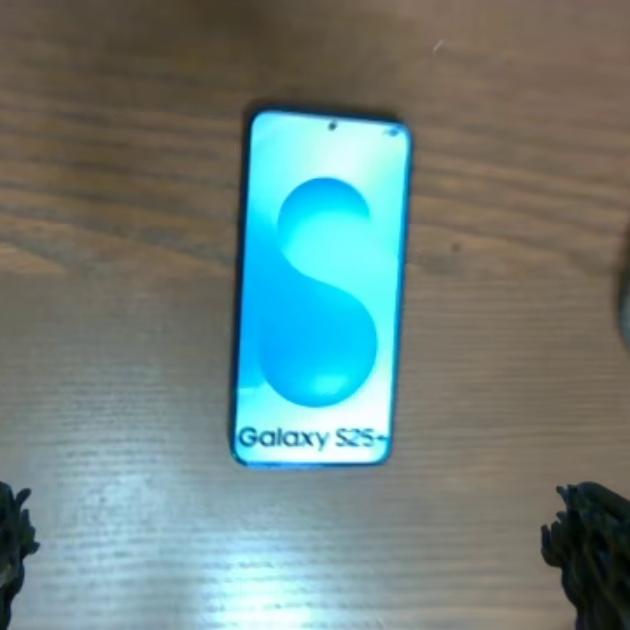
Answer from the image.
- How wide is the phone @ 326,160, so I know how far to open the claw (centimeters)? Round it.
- ~7cm
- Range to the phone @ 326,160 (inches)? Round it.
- ~10in
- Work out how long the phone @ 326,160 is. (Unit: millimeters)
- ~157mm
